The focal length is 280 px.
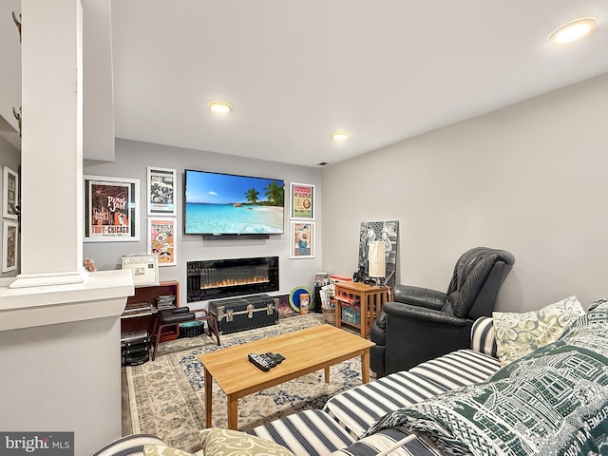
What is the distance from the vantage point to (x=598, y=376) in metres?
0.70

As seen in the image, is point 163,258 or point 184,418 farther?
point 163,258

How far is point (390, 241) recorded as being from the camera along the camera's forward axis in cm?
362

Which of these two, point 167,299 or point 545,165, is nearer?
point 545,165

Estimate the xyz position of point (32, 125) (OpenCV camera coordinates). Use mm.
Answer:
(-822, -310, 859)

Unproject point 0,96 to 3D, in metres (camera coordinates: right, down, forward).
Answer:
(-1.93, -0.84, 1.80)

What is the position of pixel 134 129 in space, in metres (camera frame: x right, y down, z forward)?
(-1.80, -1.04, 3.01)

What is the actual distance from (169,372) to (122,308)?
2.08 meters

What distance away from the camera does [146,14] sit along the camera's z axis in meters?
1.43

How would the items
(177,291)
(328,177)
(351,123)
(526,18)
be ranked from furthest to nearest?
1. (328,177)
2. (177,291)
3. (351,123)
4. (526,18)

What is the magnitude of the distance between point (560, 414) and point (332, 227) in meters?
4.08

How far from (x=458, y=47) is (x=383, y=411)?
206cm

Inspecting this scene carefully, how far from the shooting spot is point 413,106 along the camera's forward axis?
2.53 meters

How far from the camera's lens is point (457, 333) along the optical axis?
2133mm

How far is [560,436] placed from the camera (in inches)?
22.4

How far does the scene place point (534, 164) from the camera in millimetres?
2383

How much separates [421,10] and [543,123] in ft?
5.48

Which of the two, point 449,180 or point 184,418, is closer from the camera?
point 184,418

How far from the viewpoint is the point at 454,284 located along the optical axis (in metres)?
2.64

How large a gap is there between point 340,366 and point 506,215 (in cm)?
207

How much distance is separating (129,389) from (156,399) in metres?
0.32

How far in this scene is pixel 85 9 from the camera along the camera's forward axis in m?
1.14

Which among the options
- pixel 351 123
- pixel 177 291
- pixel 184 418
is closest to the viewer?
pixel 184 418
